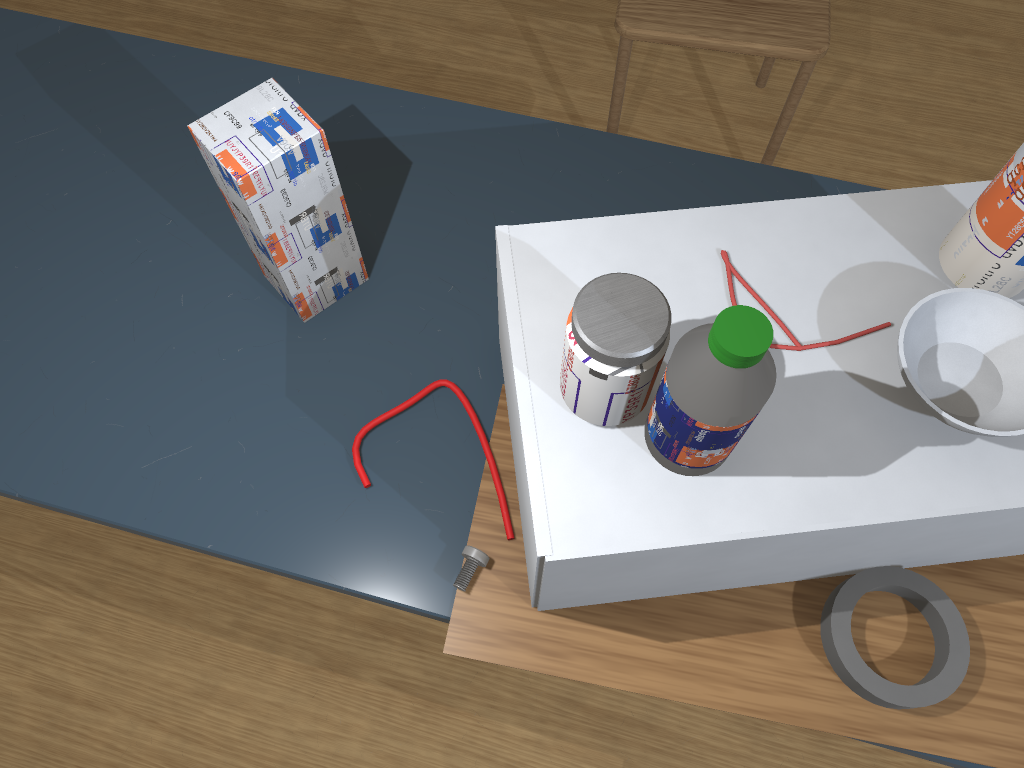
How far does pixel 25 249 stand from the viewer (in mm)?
812

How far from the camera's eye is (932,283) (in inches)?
22.70

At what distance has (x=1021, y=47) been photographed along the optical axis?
2.234 meters

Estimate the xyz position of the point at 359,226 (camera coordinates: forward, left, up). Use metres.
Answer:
(0.823, 0.159, 0.164)

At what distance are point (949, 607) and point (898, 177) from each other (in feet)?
5.587

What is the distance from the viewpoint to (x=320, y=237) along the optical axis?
69.6cm

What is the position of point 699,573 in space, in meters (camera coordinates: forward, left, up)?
(0.584, -0.138, -0.140)

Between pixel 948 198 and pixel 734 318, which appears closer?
pixel 734 318

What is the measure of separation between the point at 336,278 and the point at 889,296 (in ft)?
1.571

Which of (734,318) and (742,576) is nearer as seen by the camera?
(734,318)

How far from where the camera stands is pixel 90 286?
79.2 centimetres

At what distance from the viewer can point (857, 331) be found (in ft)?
1.836

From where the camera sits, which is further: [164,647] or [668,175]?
[164,647]

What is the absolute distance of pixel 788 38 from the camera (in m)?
1.609

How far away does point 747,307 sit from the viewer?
0.405 metres

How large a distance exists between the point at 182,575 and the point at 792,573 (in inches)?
52.80

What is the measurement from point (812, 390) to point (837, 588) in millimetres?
206

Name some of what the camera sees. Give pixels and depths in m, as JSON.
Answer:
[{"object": "bowl", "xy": [966, 360], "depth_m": 0.545}]
